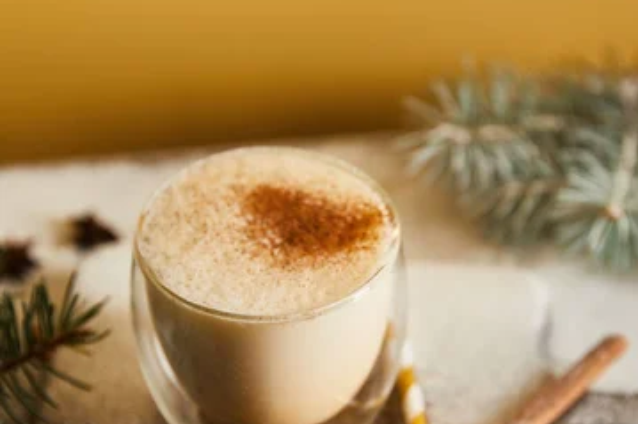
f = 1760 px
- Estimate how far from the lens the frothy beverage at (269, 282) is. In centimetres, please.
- I'd say 53.4 centimeters.
